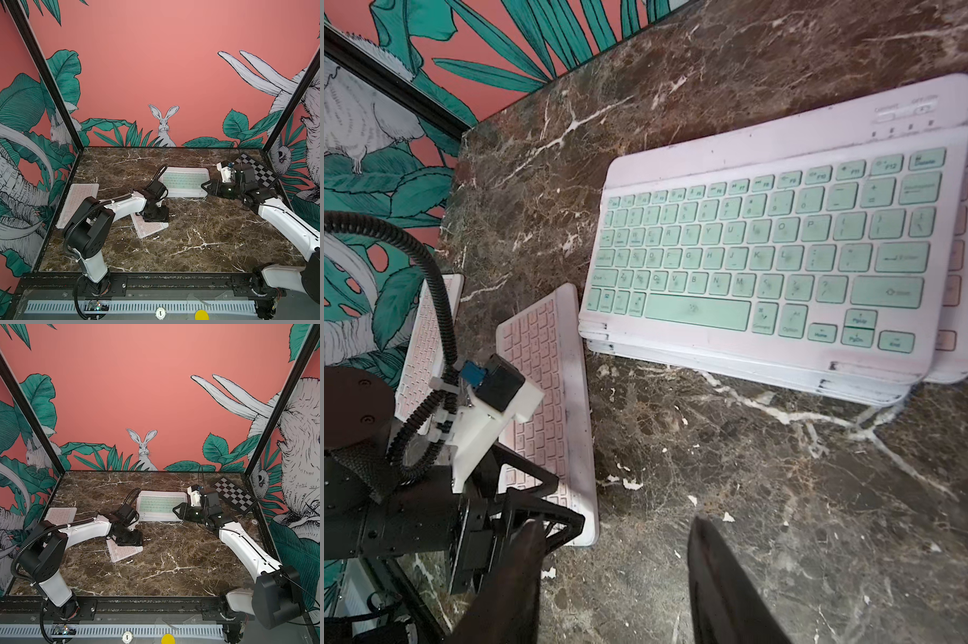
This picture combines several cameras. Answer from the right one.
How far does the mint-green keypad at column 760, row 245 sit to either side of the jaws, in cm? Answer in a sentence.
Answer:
The horizontal offset in the image from the tool tip to the mint-green keypad at column 760, row 245 is 9.3 cm to the right.
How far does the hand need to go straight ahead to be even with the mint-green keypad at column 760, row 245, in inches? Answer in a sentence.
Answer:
The approach-axis offset between the TCP and the mint-green keypad at column 760, row 245 is 6.6 in.
